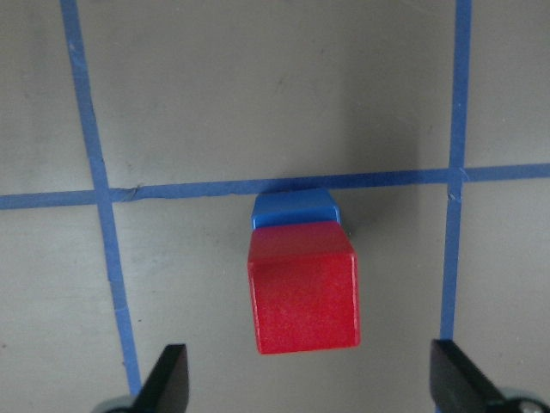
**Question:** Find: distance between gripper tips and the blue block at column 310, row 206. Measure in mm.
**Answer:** 89 mm

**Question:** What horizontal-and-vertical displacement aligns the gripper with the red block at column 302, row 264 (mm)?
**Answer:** 0 mm to the left / 31 mm up

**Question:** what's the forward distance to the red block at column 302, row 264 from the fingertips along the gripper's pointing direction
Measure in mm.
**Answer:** 22 mm

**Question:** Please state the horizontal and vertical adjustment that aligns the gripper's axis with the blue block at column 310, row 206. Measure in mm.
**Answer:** 7 mm to the right / 53 mm up

